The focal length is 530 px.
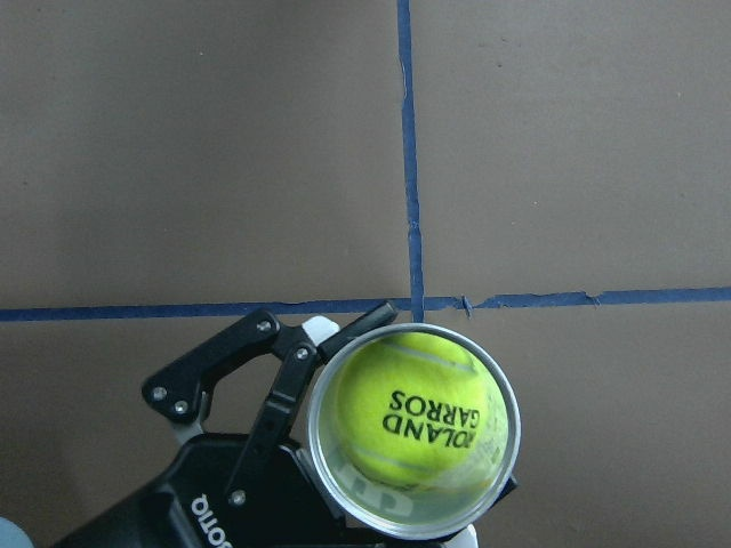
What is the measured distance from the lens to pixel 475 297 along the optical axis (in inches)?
15.85

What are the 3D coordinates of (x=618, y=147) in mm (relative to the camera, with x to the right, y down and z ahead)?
(193, -95, 404)

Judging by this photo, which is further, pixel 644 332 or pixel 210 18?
pixel 210 18

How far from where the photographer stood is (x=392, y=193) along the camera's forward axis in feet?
1.363

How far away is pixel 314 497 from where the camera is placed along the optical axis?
0.202m

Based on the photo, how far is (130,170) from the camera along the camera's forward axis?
1.424ft

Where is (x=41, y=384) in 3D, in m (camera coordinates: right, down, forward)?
(-0.261, 0.090, 0.423)

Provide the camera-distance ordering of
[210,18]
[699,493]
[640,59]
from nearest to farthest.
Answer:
[699,493] → [640,59] → [210,18]

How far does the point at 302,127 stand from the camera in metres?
0.426

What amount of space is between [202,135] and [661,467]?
43.3 centimetres

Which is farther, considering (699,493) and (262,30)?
(262,30)

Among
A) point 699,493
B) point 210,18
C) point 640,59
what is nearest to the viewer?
point 699,493

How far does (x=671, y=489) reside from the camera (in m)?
0.378

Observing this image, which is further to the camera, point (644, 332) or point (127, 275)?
point (127, 275)

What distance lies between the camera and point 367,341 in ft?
0.697

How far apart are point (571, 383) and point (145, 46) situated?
1.433 feet

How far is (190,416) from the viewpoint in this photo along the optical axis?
8.26 inches

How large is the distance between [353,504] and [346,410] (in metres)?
0.031

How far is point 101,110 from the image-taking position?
441mm

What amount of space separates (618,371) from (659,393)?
0.032 metres

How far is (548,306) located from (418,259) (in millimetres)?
104

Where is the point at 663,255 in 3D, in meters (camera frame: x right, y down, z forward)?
(0.221, -0.013, 0.395)

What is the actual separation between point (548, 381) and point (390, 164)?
205mm
